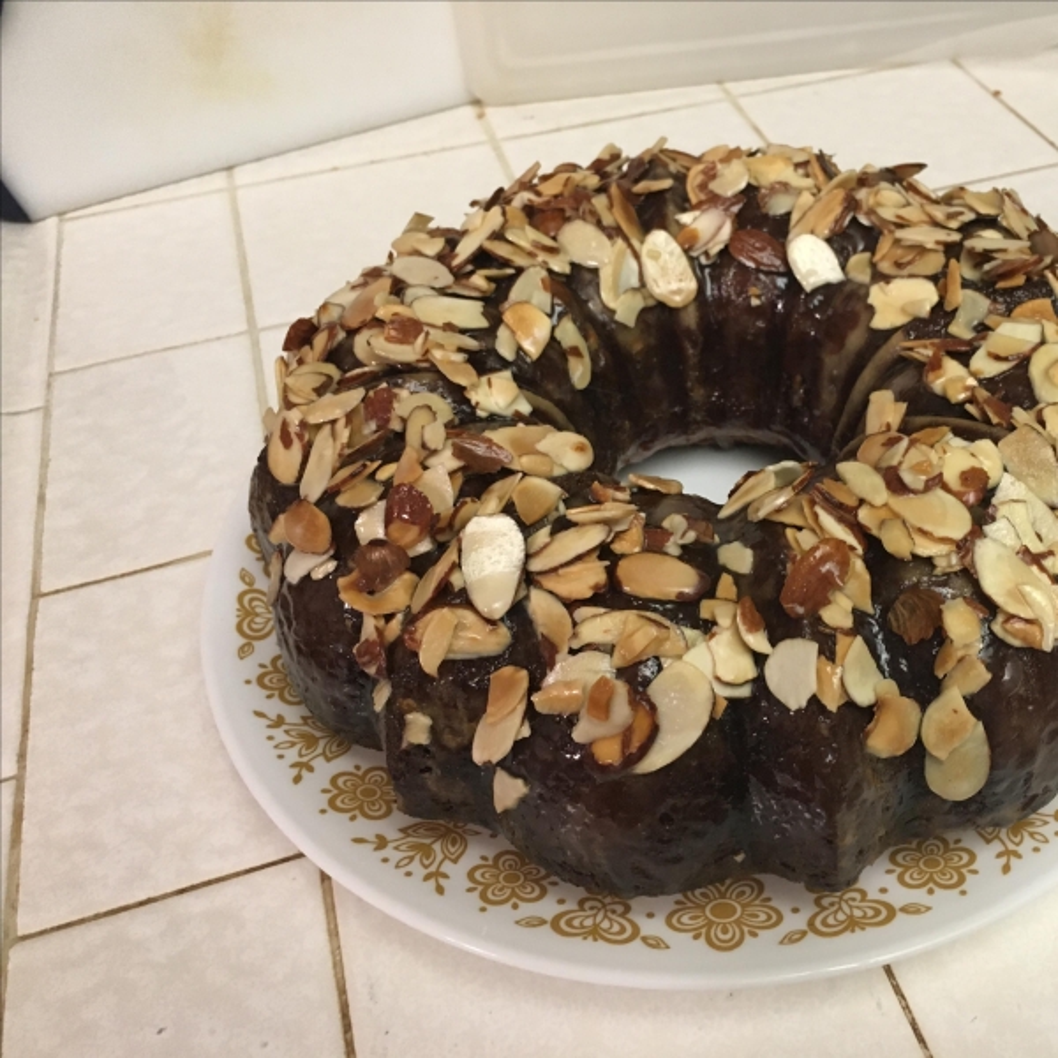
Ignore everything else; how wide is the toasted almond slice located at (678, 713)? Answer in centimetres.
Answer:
~1.3 centimetres
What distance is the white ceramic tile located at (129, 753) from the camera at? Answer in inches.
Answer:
~16.7 inches
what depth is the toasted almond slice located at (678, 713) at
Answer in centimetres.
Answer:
~33.5 centimetres
